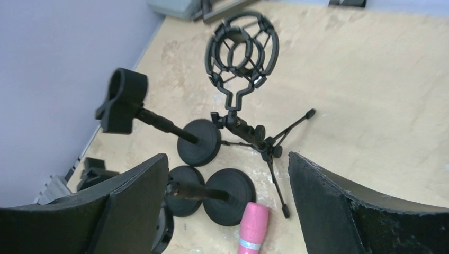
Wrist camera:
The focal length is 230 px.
The camera sees the pink microphone at a depth of 14.9 inches.
The pink microphone is positioned to the gripper's right.
The left/right gap between the gripper fingers and the tripod pole at (147,116) measures 5.1 inches left.
The camera sees the tripod pole at (147,116) at a depth of 14.7 inches.
